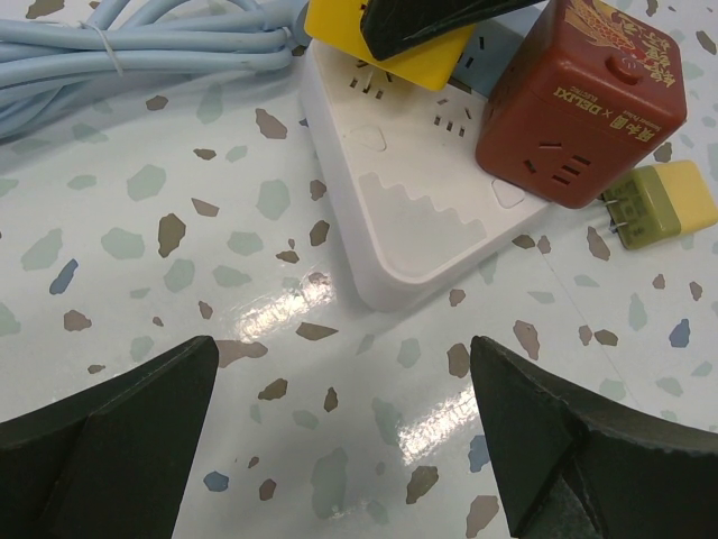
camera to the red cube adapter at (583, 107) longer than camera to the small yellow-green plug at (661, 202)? nope
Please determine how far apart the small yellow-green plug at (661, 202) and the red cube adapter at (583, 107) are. 0.108 m
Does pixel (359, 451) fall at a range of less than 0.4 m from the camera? yep
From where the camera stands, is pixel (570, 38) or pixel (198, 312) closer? pixel (570, 38)
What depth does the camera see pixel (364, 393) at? 0.196 m
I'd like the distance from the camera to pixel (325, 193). 0.218 m
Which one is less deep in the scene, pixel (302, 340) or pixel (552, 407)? pixel (552, 407)
